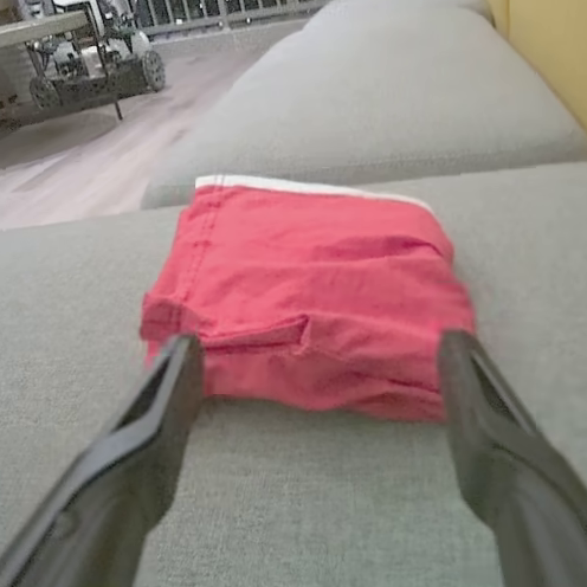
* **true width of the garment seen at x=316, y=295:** 0.149 meters.
